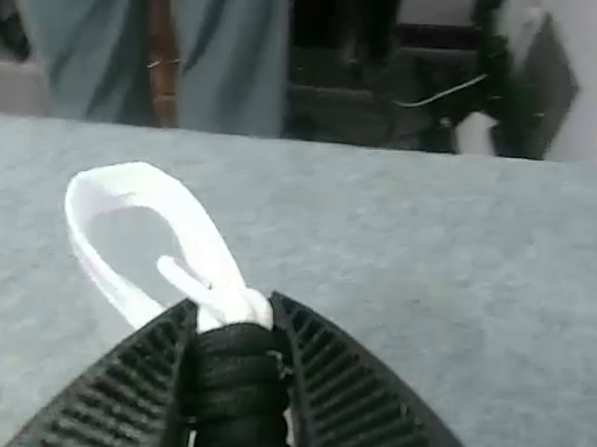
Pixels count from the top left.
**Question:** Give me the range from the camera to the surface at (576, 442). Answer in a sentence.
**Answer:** Its depth is about 0.386 metres.

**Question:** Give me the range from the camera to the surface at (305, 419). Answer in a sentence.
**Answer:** Its depth is about 0.096 metres.

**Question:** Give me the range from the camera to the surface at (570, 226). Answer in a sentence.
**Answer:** Its depth is about 0.490 metres.

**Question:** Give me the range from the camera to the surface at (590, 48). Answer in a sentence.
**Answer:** Its depth is about 1.093 metres.

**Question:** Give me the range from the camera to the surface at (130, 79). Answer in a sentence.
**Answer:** Its depth is about 1.012 metres.

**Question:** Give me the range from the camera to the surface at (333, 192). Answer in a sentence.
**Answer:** Its depth is about 0.511 metres.

